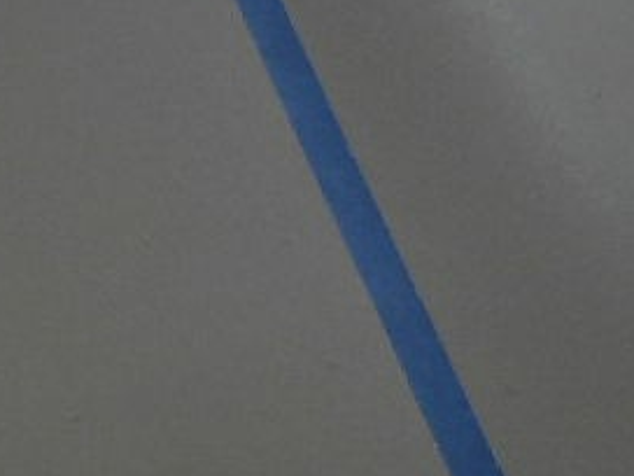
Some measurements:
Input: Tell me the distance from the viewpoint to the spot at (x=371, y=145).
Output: around 26 centimetres
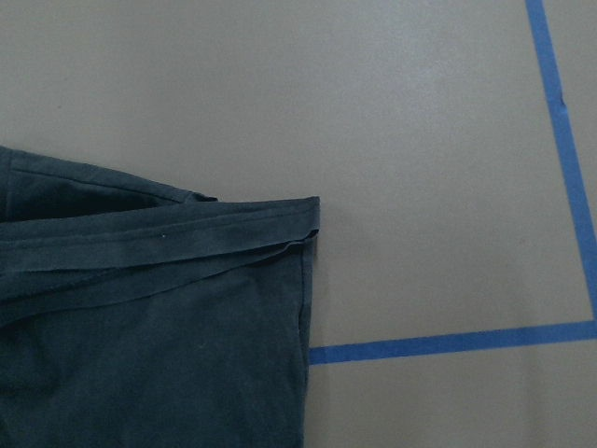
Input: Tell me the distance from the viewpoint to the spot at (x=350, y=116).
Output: around 27 centimetres
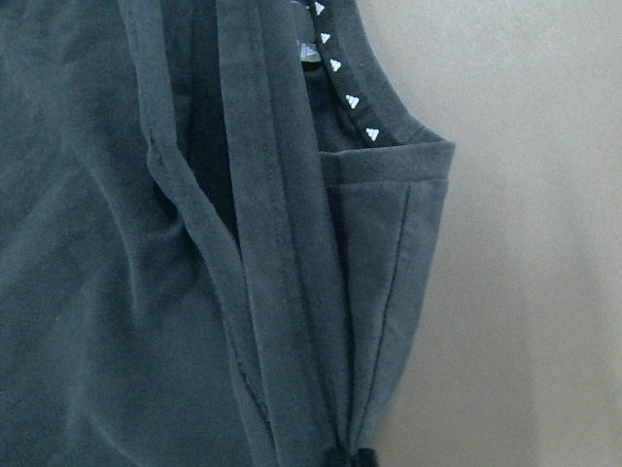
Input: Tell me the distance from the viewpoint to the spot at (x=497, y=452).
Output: around 19 centimetres
